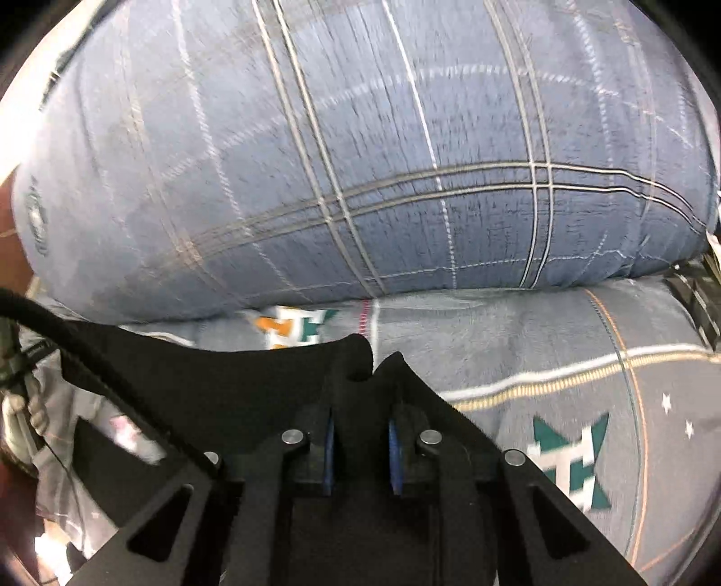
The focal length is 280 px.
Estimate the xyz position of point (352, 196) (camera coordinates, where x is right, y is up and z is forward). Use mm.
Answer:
(-3, 79, 183)

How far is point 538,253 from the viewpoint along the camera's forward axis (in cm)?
19.0

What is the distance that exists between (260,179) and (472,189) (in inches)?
5.94

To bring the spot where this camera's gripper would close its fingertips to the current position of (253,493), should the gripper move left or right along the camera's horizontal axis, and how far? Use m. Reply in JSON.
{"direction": "left", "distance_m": 0.025}

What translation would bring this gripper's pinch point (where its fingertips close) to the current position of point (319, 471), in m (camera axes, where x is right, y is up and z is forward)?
(-0.011, -0.007, -0.064)

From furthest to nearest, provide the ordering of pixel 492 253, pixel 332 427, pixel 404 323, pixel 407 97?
pixel 404 323 > pixel 492 253 > pixel 407 97 > pixel 332 427

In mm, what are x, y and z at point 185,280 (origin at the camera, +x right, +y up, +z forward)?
(-182, 31, 255)

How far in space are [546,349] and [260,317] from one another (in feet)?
0.891

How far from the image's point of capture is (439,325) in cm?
22.1

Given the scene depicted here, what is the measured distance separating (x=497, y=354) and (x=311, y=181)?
188mm

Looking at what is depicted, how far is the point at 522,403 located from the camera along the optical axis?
16.4 centimetres

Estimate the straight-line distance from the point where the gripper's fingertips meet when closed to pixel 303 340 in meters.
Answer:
0.130

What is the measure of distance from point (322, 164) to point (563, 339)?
0.757ft

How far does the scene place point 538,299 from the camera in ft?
0.703

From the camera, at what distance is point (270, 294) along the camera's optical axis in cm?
26.2

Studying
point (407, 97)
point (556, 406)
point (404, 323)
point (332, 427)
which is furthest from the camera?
point (404, 323)

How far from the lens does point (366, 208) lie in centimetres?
18.8

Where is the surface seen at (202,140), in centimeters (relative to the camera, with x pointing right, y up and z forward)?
(-11.8, 12.9, 15.9)

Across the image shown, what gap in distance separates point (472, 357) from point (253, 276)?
20.2cm

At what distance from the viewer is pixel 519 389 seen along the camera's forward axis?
171 mm

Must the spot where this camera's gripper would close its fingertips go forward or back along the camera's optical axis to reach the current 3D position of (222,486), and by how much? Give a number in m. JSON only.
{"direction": "back", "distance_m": 0.073}

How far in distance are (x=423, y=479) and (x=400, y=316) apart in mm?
178

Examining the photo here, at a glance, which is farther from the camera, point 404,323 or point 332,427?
point 404,323

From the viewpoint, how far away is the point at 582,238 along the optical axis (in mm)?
171

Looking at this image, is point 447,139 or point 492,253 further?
point 492,253

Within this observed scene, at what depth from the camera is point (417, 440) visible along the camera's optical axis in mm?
75
